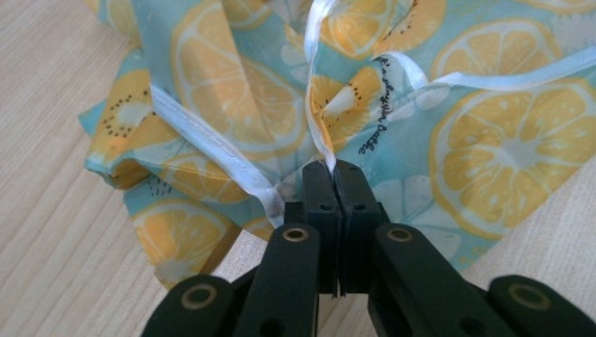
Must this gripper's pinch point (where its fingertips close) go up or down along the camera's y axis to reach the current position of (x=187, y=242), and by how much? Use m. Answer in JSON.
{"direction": "down", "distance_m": 0.019}

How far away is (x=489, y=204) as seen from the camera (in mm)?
105

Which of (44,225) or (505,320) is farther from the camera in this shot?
(44,225)

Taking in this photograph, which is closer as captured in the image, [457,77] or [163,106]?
[163,106]

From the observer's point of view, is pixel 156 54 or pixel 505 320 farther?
pixel 156 54

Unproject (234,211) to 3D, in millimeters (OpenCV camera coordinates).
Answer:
(-24, 16, 113)

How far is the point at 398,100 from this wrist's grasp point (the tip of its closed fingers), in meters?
0.045

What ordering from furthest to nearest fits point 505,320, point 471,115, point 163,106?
point 471,115 → point 163,106 → point 505,320

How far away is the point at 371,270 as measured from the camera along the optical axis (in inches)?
3.10

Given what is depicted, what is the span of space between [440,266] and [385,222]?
2.4 centimetres

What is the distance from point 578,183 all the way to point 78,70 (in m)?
0.244

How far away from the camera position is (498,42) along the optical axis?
133 millimetres

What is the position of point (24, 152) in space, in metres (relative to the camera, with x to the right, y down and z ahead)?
(-0.134, -0.008, 0.149)

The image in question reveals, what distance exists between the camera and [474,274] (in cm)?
10.8

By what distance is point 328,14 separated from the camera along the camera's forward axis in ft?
0.458

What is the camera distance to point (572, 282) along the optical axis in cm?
12.3

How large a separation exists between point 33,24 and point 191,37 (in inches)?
5.33

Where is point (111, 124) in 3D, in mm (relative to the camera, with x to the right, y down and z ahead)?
(-71, -17, 116)

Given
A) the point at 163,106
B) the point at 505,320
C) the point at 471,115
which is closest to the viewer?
the point at 505,320

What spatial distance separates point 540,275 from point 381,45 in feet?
0.391

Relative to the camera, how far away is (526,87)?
0.130 m

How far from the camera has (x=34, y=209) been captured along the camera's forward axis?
5.57 inches

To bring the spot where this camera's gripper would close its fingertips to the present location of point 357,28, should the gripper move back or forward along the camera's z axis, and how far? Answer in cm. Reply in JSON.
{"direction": "forward", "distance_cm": 2.7}

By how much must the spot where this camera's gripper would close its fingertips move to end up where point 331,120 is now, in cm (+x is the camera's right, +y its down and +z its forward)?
(0.3, -2.6, 0.5)

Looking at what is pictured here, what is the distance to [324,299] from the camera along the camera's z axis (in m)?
0.126

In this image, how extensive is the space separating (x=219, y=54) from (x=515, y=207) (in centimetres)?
11.4

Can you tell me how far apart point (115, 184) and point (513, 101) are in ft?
0.540
